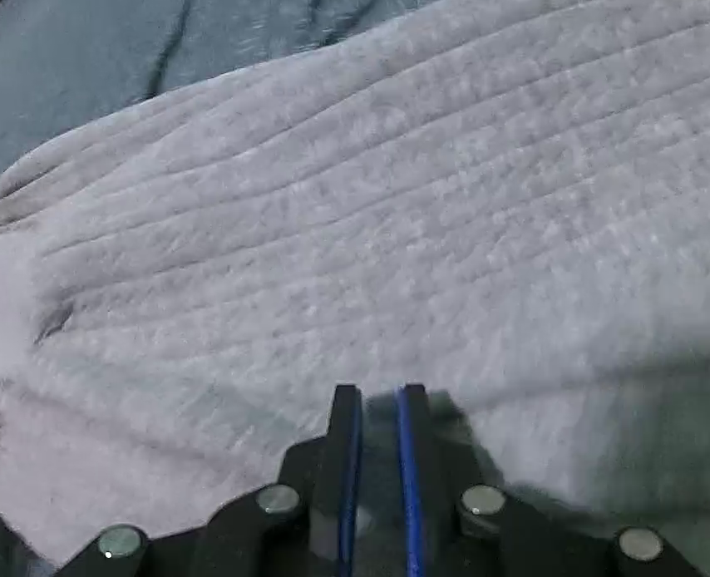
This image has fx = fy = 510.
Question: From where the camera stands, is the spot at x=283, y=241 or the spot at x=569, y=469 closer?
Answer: The spot at x=569, y=469

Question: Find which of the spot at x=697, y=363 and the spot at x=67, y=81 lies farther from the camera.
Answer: The spot at x=67, y=81

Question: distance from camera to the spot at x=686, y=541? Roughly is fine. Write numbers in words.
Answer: Ten centimetres

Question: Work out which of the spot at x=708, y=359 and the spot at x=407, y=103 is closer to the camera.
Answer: The spot at x=708, y=359

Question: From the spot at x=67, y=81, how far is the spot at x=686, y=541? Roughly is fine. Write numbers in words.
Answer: Forty-five centimetres

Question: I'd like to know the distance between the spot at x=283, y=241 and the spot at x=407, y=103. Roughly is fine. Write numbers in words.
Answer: Six centimetres

